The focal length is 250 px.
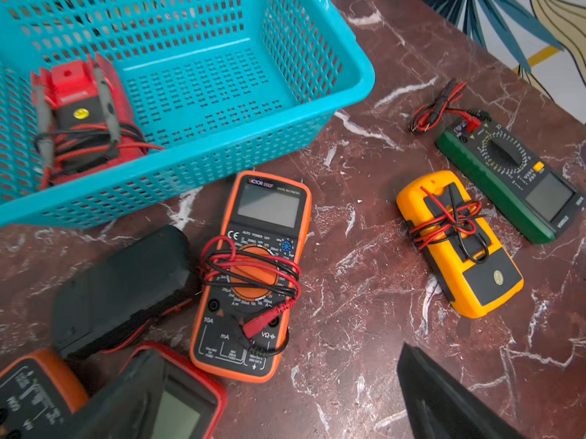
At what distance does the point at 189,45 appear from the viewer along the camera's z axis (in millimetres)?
336

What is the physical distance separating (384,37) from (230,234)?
0.411 metres

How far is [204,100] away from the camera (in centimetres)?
32.3

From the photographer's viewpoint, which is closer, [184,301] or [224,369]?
[224,369]

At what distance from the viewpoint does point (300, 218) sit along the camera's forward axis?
24.2 cm

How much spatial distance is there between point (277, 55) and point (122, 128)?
21.9 cm

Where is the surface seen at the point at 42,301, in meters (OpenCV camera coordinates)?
(-0.239, 0.074, 0.223)

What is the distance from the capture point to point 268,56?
35.3 cm

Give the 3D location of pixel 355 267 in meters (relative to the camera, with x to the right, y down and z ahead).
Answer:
(0.069, 0.050, 0.276)

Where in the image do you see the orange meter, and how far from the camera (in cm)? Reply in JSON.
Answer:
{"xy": [253, 280], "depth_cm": 20.9}

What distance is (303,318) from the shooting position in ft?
0.824

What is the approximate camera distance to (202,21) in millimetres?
328

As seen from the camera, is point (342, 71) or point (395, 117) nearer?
point (342, 71)

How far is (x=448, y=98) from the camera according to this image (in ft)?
1.139

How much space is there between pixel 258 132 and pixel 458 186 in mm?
226

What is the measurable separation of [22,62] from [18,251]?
200mm

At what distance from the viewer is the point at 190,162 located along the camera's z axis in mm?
211

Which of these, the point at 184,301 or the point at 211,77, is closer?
the point at 184,301
